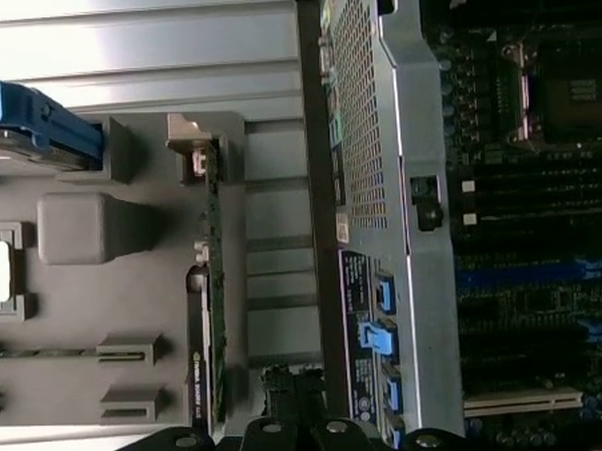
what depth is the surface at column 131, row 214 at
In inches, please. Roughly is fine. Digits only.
11
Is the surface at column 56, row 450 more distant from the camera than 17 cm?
yes
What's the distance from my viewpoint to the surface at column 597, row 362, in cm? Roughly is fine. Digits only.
36
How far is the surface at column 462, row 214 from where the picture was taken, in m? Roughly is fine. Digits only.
0.33
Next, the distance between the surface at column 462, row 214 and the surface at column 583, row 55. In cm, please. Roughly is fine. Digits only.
13
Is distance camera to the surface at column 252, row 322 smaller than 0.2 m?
no
